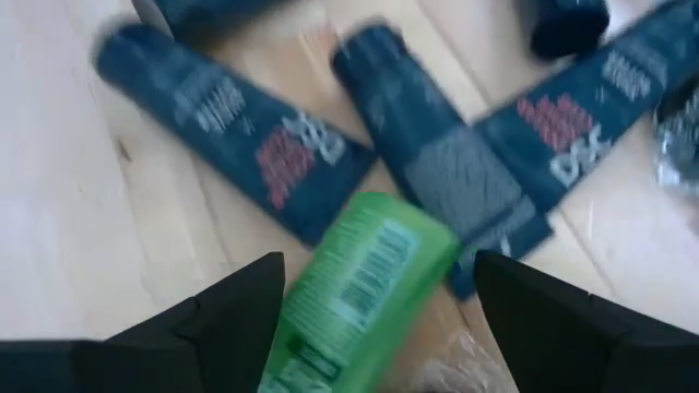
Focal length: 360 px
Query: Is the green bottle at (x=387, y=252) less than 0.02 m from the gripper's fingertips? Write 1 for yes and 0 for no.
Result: 1
